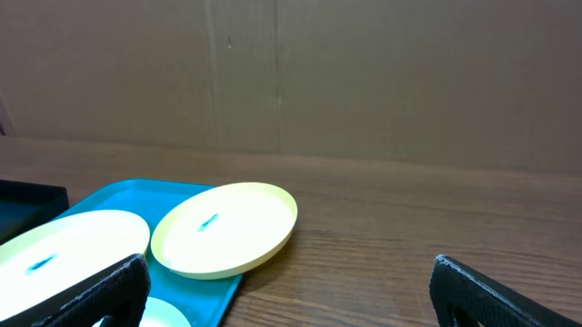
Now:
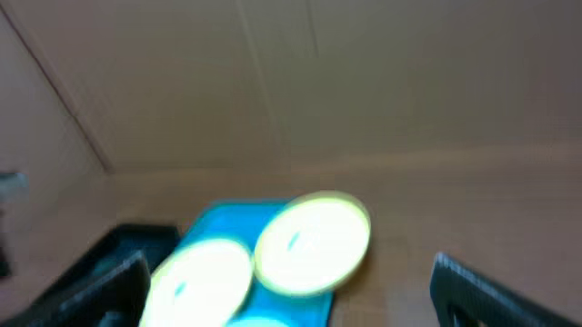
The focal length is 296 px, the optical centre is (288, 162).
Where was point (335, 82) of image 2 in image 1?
[287, 72]
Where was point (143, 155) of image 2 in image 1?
[53, 119]
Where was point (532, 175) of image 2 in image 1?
[459, 193]
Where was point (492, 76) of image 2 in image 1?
[434, 95]
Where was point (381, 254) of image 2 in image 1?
[304, 246]
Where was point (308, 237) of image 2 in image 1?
[227, 220]
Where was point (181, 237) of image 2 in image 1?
[71, 205]
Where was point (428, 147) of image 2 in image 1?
[368, 158]
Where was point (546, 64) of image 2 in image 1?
[480, 92]
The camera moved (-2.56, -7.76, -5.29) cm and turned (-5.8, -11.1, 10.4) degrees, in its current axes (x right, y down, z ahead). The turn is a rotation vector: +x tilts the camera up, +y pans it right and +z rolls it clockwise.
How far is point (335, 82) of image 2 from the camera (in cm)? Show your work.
In image 1: (287, 72)
Lens distortion: small
Without the rotation = (287, 72) rotated by (5.8, 11.1, -10.4) degrees = (326, 33)
Disparity in y = 33 - 82 = -49 px
Pixels from centre = 33 - 162 = -129 px
Depth = (focal length * move down - pixels from centre * move ahead) / disparity = (296 * (-7.76) - (-129) * (-5.29)) / (-49) = (-2296.96 - 682.41) / (-49) = -2979.37 / (-49) = 60.8 cm
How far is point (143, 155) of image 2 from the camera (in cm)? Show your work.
In image 1: (53, 119)
Lens distortion: small
Without the rotation = (53, 119) rotated by (5.8, 11.1, -10.4) degrees = (127, 129)
Disparity in y = 129 - 155 = -26 px
Pixels from centre = 129 - 162 = -33 px
Depth = (focal length * move down - pixels from centre * move ahead) / disparity = (296 * (-7.76) - (-33) * (-5.29)) / (-26) = (-2296.96 - 174.57) / (-26) = -2471.53 / (-26) = 95.1 cm
